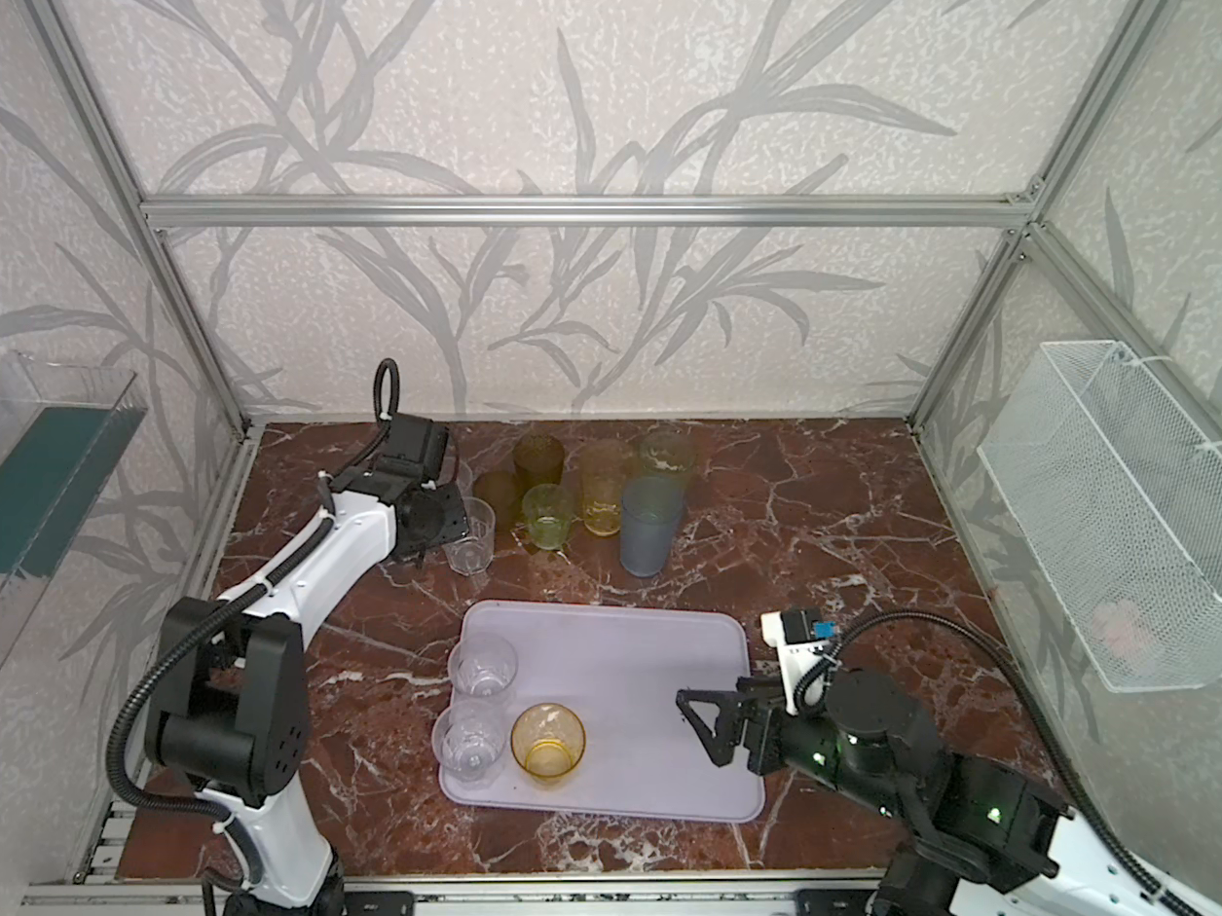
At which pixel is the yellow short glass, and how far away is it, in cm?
(549, 739), 86.9 cm
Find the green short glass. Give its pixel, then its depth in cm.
(549, 507), 107.2 cm
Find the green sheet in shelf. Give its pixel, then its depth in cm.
(34, 506), 64.6 cm
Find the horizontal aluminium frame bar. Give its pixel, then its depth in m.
(970, 212), 0.979 m
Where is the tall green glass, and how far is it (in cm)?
(667, 442), 127.0 cm
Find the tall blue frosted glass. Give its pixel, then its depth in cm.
(653, 502), 103.5 cm
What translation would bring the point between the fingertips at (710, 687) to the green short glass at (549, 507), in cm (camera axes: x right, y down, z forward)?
-16.4, -17.2, 34.0
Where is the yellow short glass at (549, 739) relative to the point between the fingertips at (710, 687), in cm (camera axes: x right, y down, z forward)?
-16.4, 10.2, 13.7
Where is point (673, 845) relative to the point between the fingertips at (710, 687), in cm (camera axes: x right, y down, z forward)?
-2.4, 20.1, 7.8
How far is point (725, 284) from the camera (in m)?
1.09
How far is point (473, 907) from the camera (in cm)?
77.9
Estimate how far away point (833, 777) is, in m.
0.60
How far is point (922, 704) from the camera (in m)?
0.53
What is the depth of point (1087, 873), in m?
0.49
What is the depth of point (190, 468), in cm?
113.8
